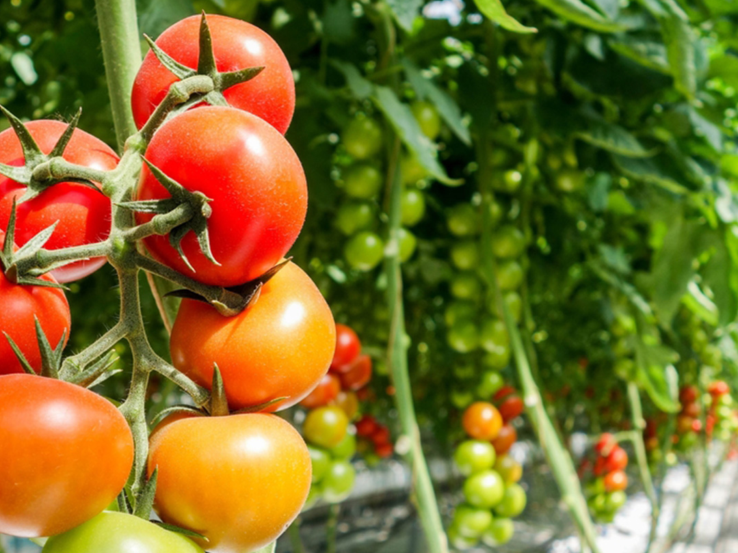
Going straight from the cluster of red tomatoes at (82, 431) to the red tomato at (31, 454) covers 0.016m.
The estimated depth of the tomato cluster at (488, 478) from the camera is 1.580m.
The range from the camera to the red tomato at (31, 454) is 0.322m.
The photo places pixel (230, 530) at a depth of 0.359m.
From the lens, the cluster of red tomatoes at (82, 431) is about 0.329m away.
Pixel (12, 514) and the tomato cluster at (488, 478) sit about 1.265m from each other.
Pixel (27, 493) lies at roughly 0.332m from the camera.
